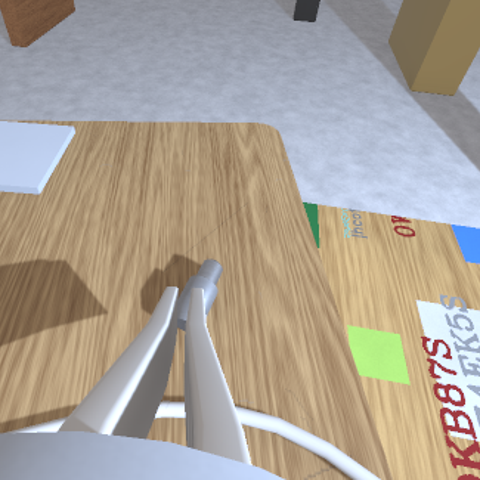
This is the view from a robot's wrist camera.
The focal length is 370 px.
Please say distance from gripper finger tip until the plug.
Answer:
About 3.7 cm.
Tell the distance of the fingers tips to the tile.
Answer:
About 18.2 cm.
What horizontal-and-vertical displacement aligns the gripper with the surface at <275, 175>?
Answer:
Right 5.2 cm / up 4.0 cm.
